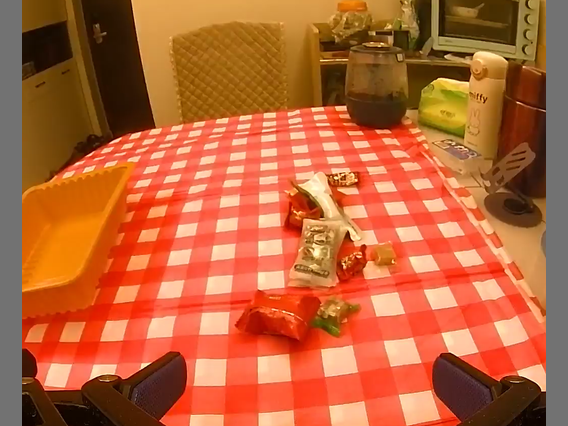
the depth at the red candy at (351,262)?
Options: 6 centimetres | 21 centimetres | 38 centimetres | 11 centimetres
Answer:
38 centimetres
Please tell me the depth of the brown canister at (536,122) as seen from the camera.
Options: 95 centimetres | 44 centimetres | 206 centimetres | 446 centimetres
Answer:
44 centimetres
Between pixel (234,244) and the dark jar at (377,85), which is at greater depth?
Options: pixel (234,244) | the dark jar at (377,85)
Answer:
the dark jar at (377,85)
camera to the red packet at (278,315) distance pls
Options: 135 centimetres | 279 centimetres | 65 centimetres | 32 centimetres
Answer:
32 centimetres
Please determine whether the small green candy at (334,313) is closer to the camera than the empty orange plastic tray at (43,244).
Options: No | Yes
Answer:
Yes
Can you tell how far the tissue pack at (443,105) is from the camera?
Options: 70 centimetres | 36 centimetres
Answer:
70 centimetres
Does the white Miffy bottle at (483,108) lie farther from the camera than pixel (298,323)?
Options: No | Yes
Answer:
Yes
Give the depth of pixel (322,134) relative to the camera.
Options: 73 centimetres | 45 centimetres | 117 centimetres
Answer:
73 centimetres
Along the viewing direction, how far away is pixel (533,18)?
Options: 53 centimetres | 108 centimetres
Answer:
108 centimetres
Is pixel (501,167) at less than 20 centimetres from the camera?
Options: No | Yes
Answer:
No
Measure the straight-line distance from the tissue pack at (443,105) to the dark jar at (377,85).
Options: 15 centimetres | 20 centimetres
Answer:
15 centimetres
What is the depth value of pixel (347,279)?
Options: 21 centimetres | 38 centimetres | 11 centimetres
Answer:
38 centimetres
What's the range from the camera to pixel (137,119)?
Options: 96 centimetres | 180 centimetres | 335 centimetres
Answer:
335 centimetres
